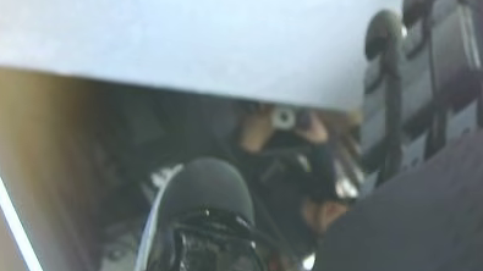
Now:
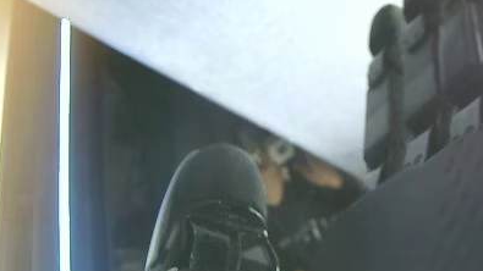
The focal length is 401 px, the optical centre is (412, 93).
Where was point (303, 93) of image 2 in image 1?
[187, 44]
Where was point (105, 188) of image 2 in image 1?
[49, 179]
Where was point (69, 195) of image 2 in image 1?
[13, 196]
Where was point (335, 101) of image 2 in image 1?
[227, 42]
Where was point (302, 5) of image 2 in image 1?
out of view
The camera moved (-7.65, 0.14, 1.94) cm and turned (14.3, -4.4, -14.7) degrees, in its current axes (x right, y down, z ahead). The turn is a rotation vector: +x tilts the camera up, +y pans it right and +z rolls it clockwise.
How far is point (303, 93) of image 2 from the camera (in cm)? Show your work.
Match in image 1: (187, 44)
Lens distortion: small
With the camera's turn undone = (187, 44) rotated by (-14.3, 4.4, 14.7) degrees = (235, 94)
Parallax in x = 235 − 303 = -68 px
Pixels from centre = 235 − 412 = -177 px
Depth = (focal length × move right − pixels from centre × move ahead) ÷ parallax = (401 × (-7.65) − (-177) × 1.94) ÷ (-68) = (-3067.65 − (-343.38)) ÷ (-68) = -2724.27 ÷ (-68) = 40.1 cm
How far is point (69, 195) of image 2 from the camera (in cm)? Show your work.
Match in image 1: (13, 196)
Lens distortion: too large to triangulate
Depth by eye ≈ 45.4 cm
